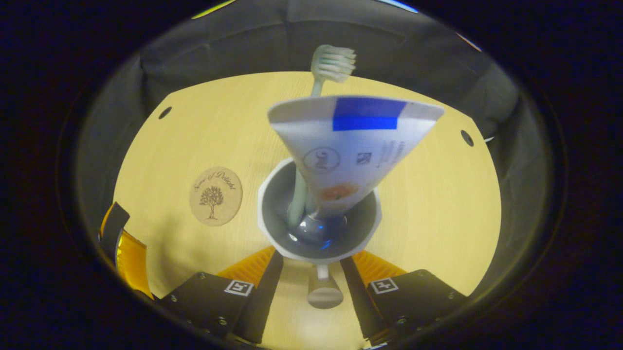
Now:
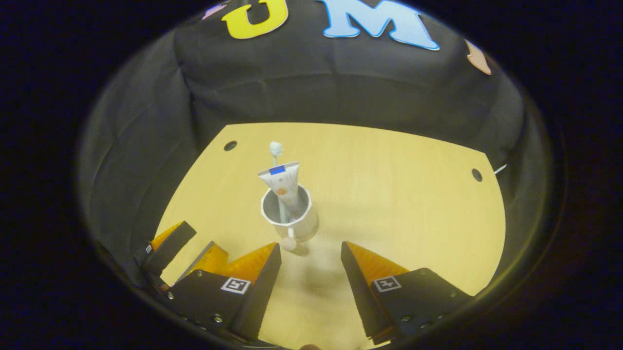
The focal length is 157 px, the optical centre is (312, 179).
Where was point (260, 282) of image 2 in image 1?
on the gripper
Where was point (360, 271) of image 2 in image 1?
on the gripper
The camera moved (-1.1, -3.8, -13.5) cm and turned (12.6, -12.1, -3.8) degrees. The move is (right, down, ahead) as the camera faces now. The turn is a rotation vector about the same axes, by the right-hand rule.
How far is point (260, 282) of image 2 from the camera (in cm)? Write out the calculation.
In image 1: it moves with the camera, so can't triangulate
Estimated depth ≈ 7.8 cm
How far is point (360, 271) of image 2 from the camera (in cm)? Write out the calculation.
In image 1: it moves with the camera, so can't triangulate
Estimated depth ≈ 9.0 cm
